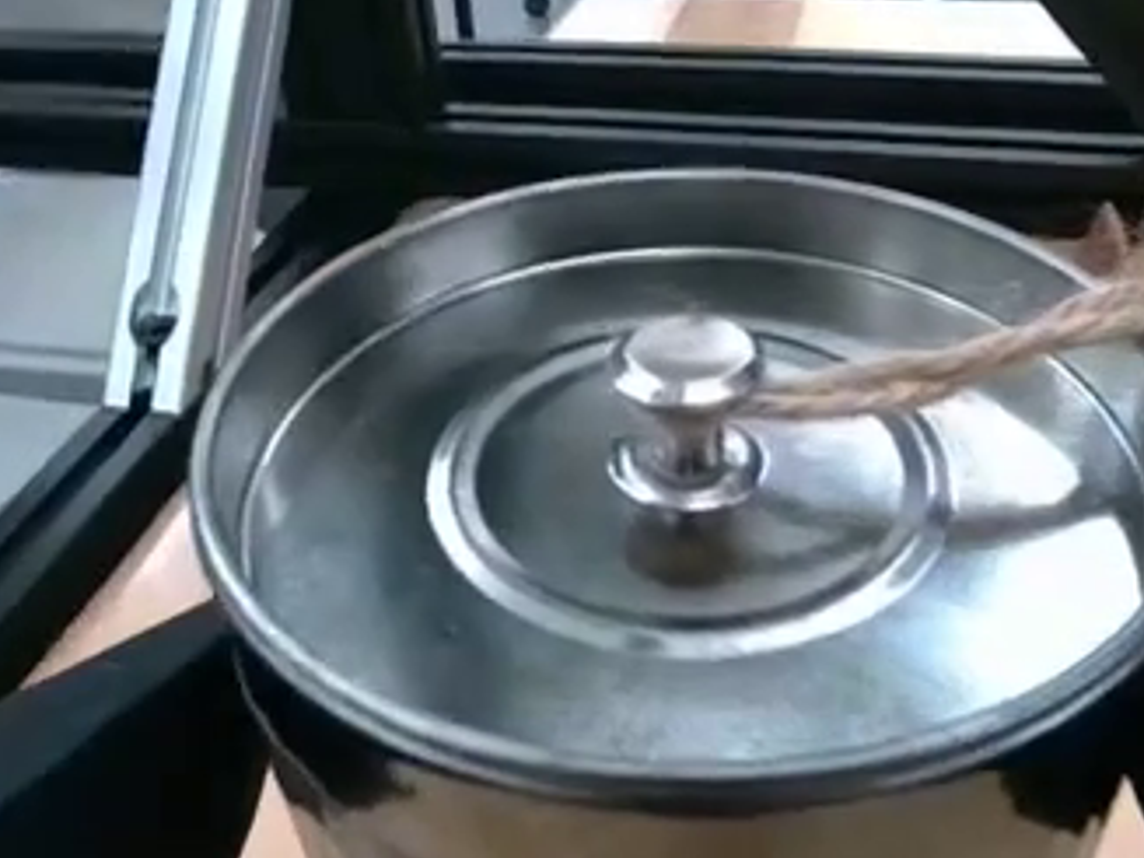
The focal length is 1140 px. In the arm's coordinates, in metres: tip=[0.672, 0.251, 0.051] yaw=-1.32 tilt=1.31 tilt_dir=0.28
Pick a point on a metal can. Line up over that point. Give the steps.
Metal can: pixel (687, 674)
Where the gripper would land: (710, 638)
Error right in the image ≈ -0.003 m
Error up in the image ≈ -0.022 m
Image right, in the arm's axes = (cos(yaw), sin(yaw)) = (cos(-1.32), sin(-1.32)) = (0.248, -0.969)
Image up, in the arm's axes = (-sin(yaw), cos(yaw)) = (0.969, 0.248)
Move = error right × image right + error up × image up = -0.003 × (0.248, -0.969) + (-0.022) × (0.969, 0.248) = (-0.022, -0.003) m
Goal = tip + move = (0.672, 0.251) + (-0.022, -0.003) = (0.650, 0.248) m
Distance to move = √((-0.022)² + (-0.003)²) = 0.022 m
Lined up to begin with (within 0.02 m)? 0.022 ≥ 0.02, so no
